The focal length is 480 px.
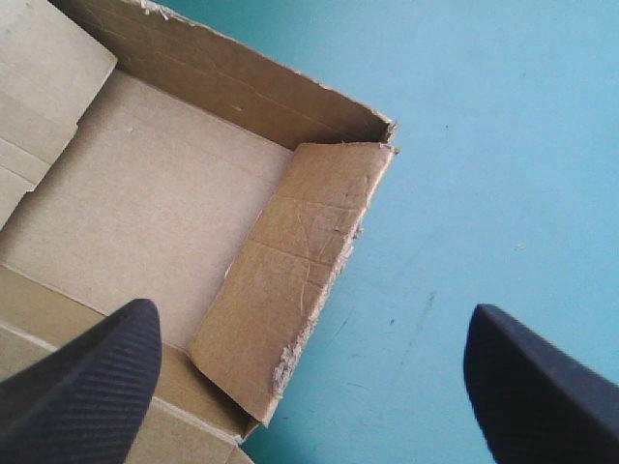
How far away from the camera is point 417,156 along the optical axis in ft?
1.339

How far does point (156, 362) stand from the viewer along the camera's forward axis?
121 millimetres

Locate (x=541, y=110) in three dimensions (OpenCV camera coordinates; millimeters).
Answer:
(207, -88, 429)

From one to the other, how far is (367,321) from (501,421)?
10.92 inches

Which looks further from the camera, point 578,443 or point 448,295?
point 448,295

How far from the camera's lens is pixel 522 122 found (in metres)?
0.425

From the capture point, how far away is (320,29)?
41.7cm

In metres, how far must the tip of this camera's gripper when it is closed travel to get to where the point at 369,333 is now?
0.265

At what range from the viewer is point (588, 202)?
418mm

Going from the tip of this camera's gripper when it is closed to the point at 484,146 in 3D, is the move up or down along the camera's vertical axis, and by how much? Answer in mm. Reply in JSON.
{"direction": "up", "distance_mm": 87}

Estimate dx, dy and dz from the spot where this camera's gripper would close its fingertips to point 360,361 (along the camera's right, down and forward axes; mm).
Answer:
(38, 85, 247)

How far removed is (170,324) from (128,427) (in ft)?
0.757

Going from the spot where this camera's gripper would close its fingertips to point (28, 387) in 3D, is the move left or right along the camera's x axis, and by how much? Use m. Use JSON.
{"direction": "left", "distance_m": 0.047}

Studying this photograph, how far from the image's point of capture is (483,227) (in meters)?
0.403

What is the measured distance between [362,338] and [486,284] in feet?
0.369

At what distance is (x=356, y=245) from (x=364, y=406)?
122 mm

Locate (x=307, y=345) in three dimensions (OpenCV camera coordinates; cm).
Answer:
(-0.1, 10.4, 36.5)

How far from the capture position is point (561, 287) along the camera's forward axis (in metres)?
0.400

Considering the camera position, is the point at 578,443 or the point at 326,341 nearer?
the point at 578,443

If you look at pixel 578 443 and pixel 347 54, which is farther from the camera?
pixel 347 54

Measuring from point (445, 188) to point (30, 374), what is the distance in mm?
365

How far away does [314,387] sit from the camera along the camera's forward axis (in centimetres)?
36.1

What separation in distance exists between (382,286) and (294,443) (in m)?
0.133

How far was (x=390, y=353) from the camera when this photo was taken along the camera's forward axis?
0.373 metres

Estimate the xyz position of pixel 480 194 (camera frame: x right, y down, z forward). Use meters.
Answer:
(0.146, -0.013, 0.408)
